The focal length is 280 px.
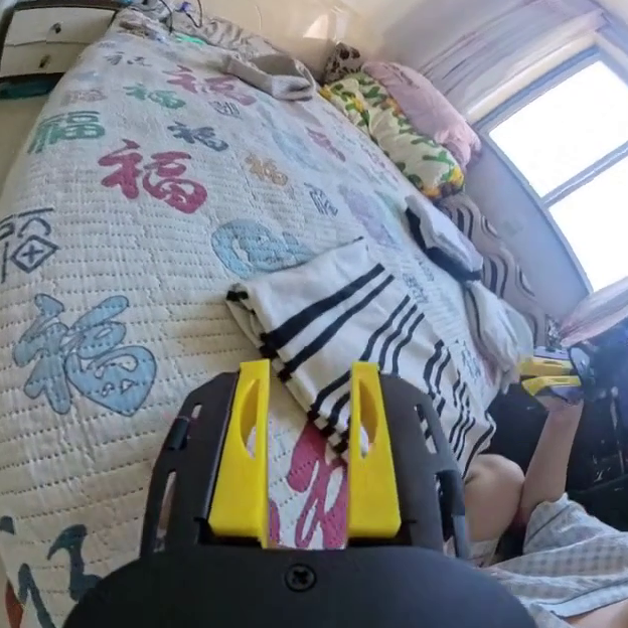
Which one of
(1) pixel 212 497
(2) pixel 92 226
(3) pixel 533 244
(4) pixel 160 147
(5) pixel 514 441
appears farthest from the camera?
(3) pixel 533 244

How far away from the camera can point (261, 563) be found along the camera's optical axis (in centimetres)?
4.1

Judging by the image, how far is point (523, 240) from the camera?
1.53 m

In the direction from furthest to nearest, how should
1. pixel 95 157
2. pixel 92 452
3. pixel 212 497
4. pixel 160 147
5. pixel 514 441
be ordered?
pixel 514 441 → pixel 160 147 → pixel 95 157 → pixel 92 452 → pixel 212 497

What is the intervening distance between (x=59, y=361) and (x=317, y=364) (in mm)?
192

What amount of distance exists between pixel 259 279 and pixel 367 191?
21.69 inches

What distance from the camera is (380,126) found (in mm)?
1402

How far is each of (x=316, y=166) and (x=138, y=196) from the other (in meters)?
0.42

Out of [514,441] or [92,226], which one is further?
[514,441]

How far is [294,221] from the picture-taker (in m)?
0.38

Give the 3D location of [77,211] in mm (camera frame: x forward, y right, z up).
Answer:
(182, -196, 94)

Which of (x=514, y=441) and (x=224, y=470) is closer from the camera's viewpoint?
(x=224, y=470)

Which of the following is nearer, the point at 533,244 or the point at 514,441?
the point at 514,441

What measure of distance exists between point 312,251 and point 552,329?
1533mm

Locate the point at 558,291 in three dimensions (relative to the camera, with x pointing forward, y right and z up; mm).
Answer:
(1394, 1522, 200)

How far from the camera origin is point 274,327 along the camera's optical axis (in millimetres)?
217

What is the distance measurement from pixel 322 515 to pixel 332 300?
202 mm

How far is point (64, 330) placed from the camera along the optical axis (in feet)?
0.44

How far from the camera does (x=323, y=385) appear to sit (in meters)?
0.23

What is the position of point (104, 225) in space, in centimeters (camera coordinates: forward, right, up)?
(19.2, -17.1, 7.9)

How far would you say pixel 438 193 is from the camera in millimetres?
1520

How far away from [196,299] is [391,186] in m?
0.86

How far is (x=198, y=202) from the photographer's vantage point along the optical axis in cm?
28.4
